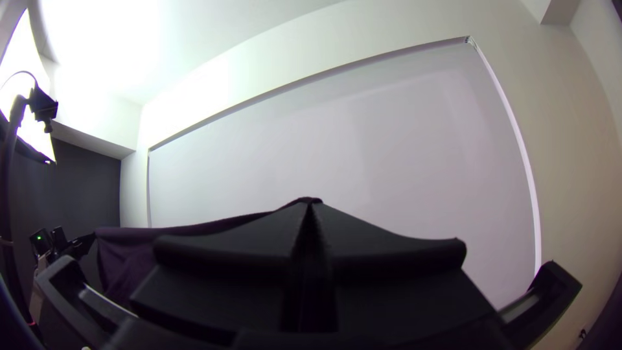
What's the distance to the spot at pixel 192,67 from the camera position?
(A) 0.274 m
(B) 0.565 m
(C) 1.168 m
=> C
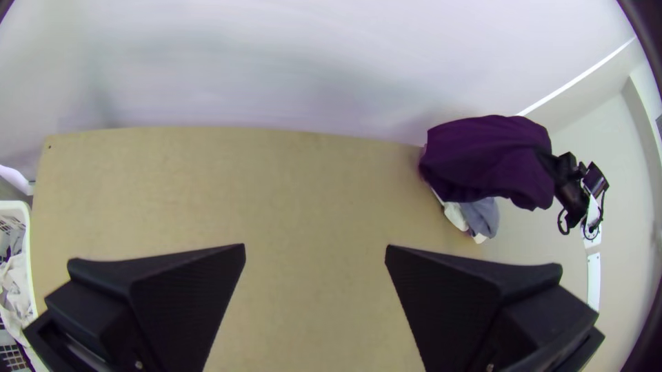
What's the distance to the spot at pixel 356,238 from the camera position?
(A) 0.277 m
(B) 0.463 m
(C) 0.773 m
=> B
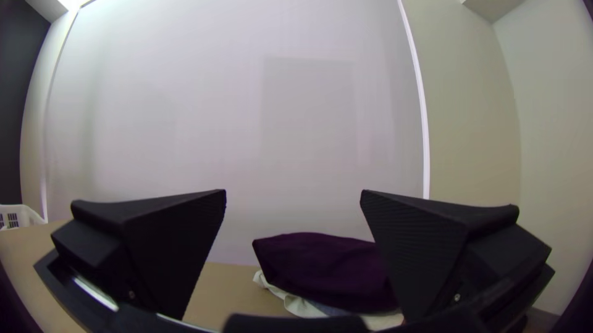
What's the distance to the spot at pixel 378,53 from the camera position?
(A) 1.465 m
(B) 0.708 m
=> B
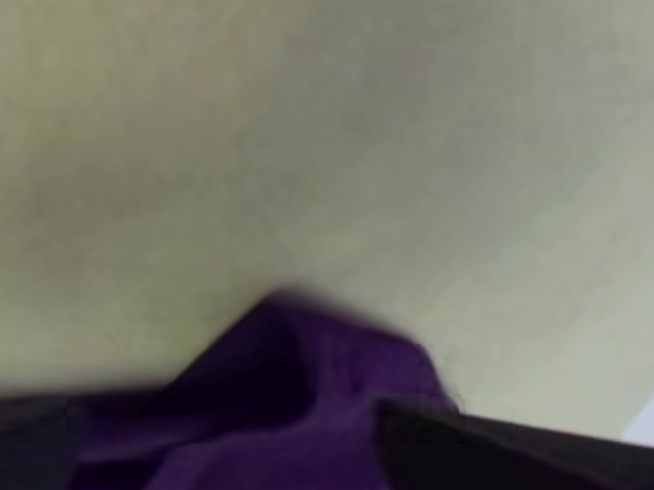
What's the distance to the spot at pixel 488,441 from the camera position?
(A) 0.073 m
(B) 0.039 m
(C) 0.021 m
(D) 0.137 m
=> A
